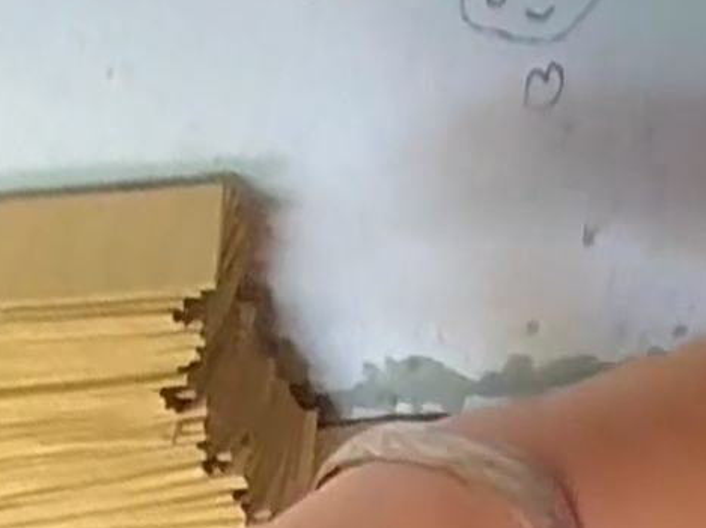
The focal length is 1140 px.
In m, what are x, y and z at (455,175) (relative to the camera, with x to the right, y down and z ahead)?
(0.063, -0.054, 0.710)

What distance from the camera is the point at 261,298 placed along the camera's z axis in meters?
0.72

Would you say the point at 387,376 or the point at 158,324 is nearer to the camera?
the point at 158,324

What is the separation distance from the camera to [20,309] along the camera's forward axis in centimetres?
56.1

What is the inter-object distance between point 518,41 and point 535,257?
0.14 meters

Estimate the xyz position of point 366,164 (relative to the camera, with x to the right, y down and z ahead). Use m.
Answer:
(0.008, -0.061, 0.709)

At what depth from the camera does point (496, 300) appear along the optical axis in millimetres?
747

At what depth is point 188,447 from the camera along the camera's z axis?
1.926 ft

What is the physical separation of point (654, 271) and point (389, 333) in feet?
0.58

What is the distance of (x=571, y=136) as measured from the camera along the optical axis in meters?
0.67

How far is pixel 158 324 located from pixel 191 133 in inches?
7.67

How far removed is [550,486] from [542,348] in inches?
21.77

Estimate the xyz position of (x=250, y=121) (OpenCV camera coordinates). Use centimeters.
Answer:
(-6.1, -8.5, 69.5)

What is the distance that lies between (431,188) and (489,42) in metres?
0.10

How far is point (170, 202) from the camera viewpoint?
668mm

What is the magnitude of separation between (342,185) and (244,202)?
62mm

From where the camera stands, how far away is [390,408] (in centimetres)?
78.8

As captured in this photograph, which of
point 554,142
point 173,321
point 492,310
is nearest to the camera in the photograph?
point 173,321

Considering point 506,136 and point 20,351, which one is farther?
point 506,136

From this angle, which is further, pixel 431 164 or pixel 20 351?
pixel 431 164

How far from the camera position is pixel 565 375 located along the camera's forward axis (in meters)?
0.78

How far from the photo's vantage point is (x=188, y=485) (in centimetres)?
59.5

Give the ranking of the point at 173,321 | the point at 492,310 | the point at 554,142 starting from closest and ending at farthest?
1. the point at 173,321
2. the point at 554,142
3. the point at 492,310
